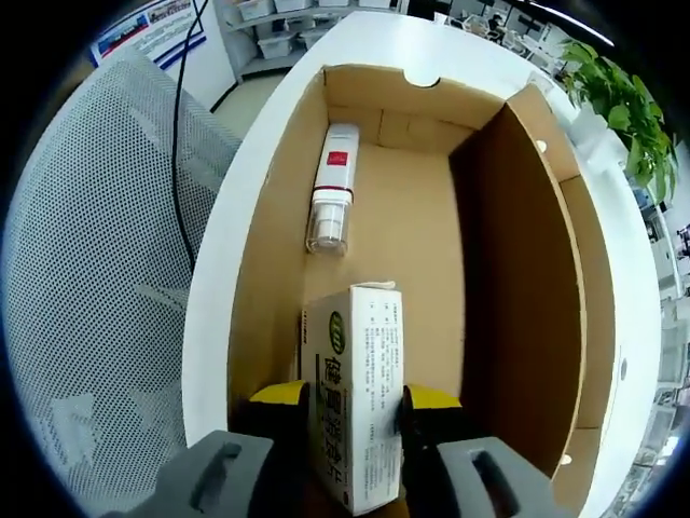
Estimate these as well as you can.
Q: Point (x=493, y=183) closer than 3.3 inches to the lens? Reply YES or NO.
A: NO
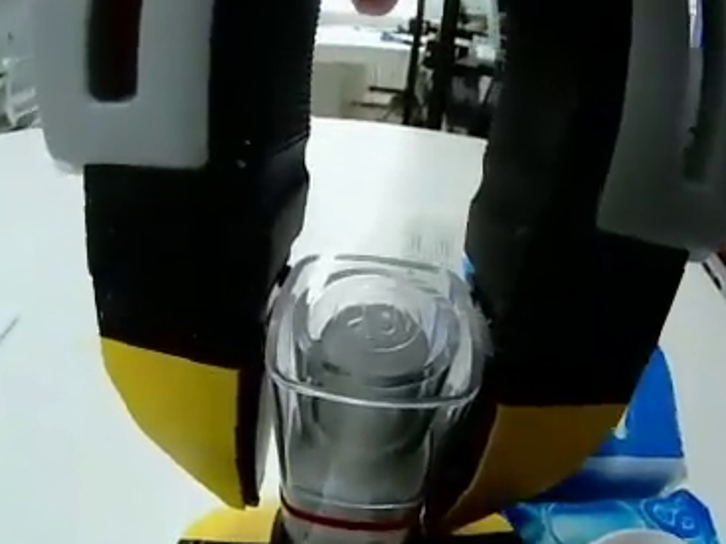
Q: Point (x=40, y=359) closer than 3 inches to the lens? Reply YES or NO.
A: NO
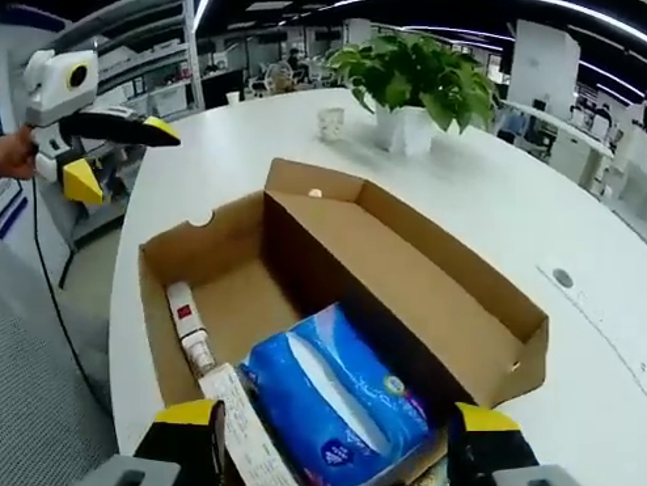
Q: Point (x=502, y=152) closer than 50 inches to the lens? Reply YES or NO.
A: YES
